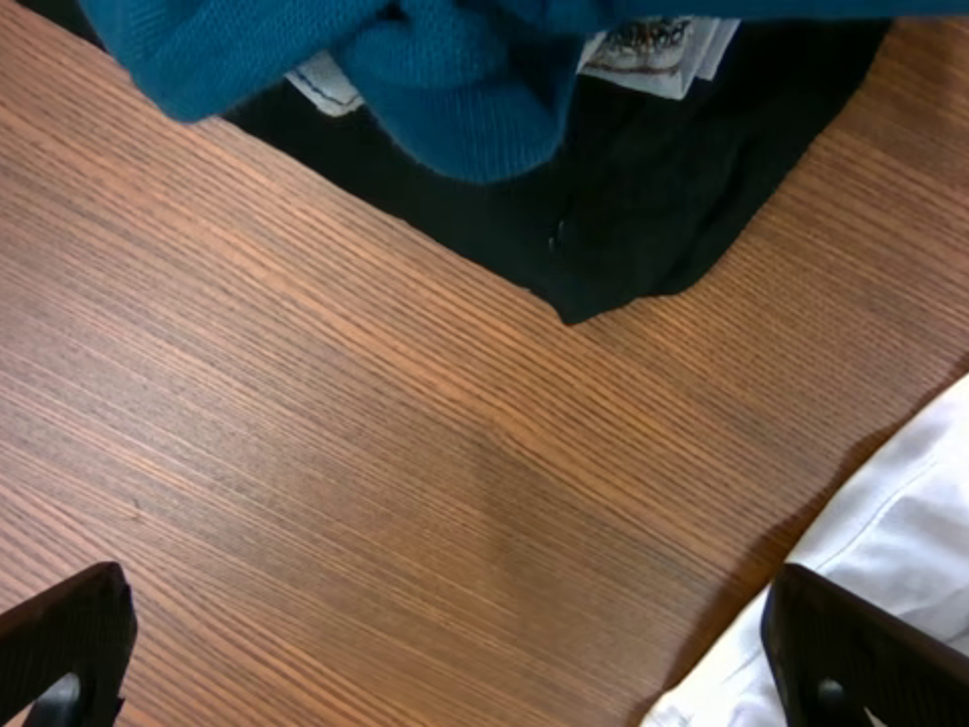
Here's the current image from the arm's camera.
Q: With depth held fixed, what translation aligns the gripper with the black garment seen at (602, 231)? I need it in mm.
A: right by 38 and up by 30
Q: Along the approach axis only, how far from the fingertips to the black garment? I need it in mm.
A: 93
